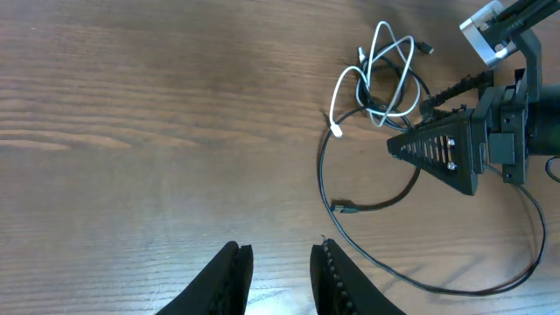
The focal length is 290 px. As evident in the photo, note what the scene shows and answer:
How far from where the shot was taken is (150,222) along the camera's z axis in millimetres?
314

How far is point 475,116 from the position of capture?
199 mm

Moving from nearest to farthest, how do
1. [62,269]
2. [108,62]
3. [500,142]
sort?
1. [500,142]
2. [62,269]
3. [108,62]

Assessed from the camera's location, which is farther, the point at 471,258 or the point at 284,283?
the point at 471,258

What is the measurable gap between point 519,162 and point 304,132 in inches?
8.75

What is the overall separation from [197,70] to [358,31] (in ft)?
0.774

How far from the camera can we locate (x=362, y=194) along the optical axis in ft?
1.251

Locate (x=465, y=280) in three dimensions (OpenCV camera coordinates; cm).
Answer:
(26.6, 17.7, 40.7)

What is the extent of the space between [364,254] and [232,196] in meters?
0.188

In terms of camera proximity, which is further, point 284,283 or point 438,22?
point 438,22

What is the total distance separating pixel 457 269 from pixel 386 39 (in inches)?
13.81

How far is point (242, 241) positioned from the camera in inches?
13.23

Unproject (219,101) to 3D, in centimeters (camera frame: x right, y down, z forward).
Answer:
(-7.7, -6.9, 34.8)

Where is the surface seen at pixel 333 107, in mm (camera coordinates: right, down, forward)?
(70, -68, 385)

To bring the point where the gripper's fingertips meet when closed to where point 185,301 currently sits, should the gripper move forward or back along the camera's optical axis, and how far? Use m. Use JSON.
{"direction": "back", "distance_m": 0.037}

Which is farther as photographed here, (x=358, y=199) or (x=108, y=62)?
(x=358, y=199)

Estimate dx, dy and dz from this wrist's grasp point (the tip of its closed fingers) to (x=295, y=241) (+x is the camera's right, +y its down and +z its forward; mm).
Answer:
(17, 71, 257)

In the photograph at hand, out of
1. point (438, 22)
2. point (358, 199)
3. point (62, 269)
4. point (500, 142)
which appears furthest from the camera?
point (438, 22)

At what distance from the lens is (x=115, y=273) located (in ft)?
0.984

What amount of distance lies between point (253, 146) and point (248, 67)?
0.334 feet

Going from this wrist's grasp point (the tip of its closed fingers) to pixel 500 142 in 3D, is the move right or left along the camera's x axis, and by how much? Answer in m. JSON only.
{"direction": "right", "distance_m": 0.160}

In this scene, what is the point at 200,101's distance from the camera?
34.2cm

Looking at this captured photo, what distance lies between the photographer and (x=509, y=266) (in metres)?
0.428

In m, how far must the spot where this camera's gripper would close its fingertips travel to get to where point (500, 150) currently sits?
0.201

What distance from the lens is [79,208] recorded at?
29.8cm

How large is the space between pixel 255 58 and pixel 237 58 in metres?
0.022

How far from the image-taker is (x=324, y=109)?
0.382 m
